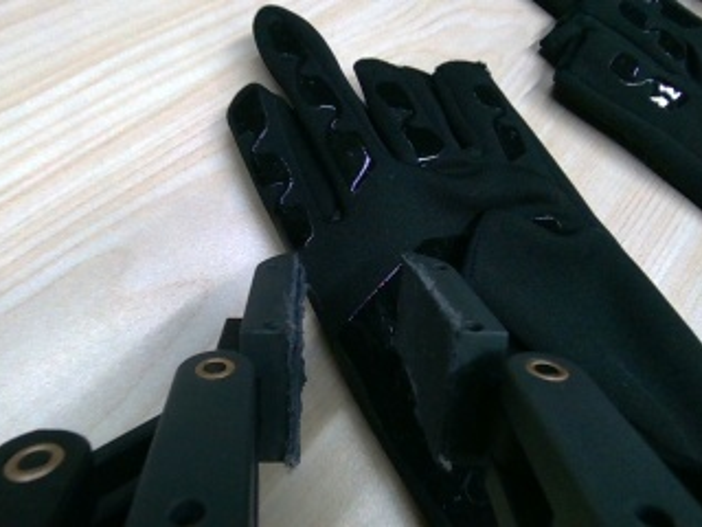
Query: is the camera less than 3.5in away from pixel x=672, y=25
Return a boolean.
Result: false
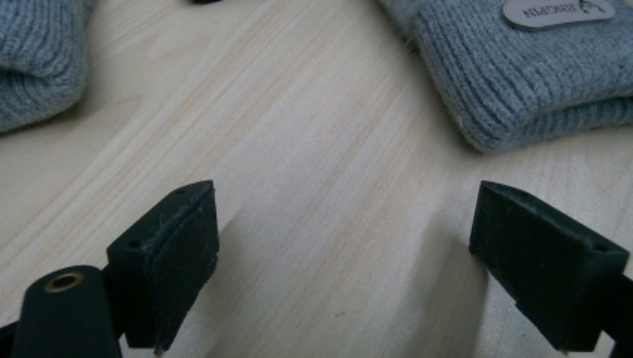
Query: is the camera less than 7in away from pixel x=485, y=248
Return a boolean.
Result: true
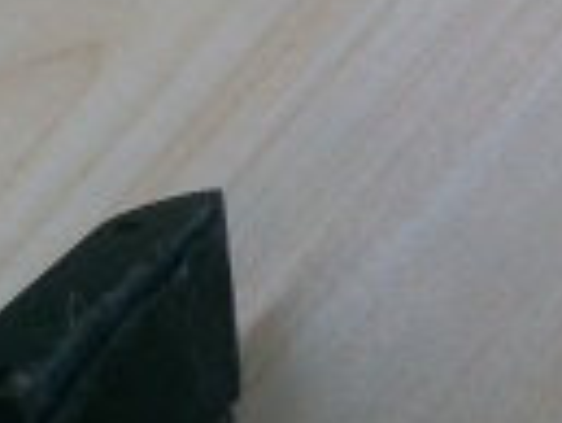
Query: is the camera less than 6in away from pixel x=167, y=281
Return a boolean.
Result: true
